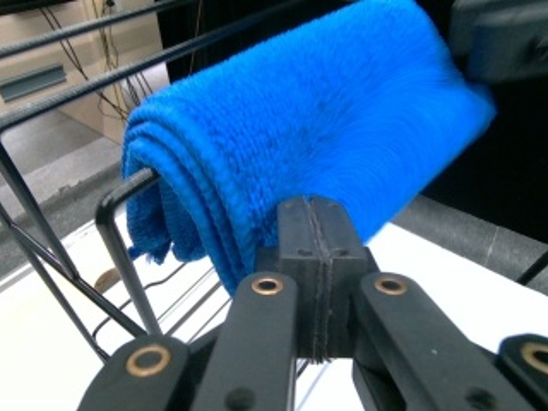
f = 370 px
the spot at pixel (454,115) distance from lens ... 153mm.
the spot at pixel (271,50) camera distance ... 116mm.
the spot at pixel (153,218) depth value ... 126mm.
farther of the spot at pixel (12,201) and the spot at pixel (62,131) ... The spot at pixel (62,131).
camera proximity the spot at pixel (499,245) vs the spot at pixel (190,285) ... The spot at pixel (190,285).
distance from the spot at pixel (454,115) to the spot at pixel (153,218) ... 125mm.
